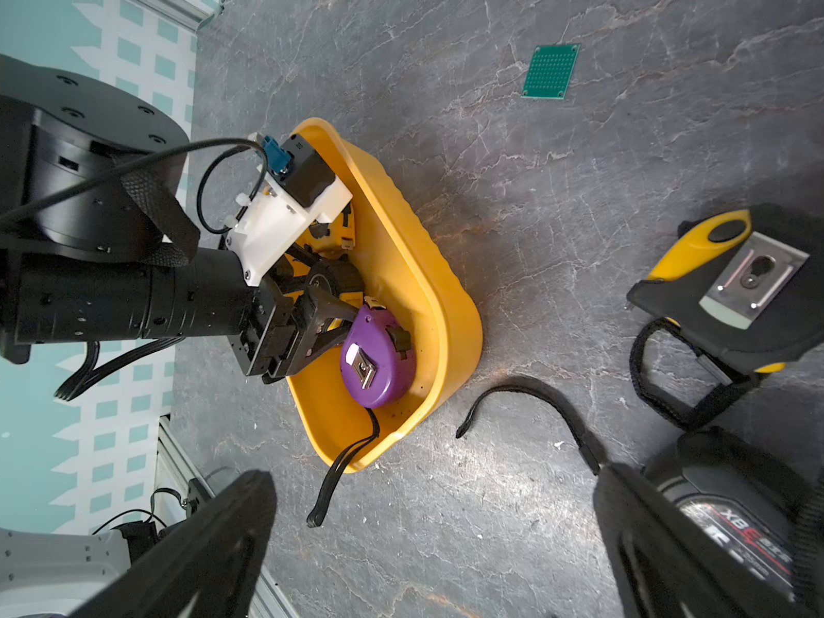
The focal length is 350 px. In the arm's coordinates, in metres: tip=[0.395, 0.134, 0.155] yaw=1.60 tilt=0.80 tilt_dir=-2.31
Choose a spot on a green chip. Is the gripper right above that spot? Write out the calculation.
Green chip: at (550, 71)
Where the gripper would land: (580, 401)
Gap right in the image ≈ -0.012 m
Gap up in the image ≈ 0.196 m
Image right, in the arm's axes = (cos(yaw), sin(yaw)) = (cos(1.60), sin(1.60)) = (-0.029, 1.000)
Image up, in the arm's axes = (-sin(yaw), cos(yaw)) = (-1.000, -0.029)
Move = gap right × image right + gap up × image up = -0.012 × (-0.029, 1.000) + 0.196 × (-1.000, -0.029) = (-0.196, -0.018) m
Target = tip + move = (0.395, 0.134) + (-0.196, -0.018) = (0.199, 0.116) m
Length of the move = √((-0.196)² + (-0.018)²) = 0.197 m
Lined up (within 0.02 m)? 0.197 ≥ 0.02, so no
